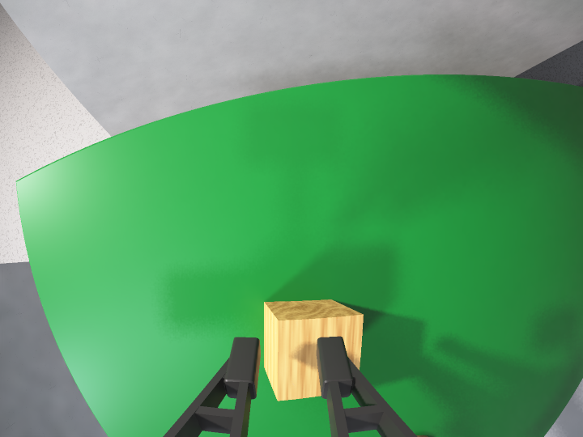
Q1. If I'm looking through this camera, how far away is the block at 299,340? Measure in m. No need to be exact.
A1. 0.12 m

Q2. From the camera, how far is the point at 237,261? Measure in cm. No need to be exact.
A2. 16 cm

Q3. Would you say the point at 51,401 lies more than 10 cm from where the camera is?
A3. yes

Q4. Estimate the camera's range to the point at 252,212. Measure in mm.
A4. 167 mm

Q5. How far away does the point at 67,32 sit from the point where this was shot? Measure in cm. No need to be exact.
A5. 18 cm

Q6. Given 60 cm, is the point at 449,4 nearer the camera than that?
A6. yes

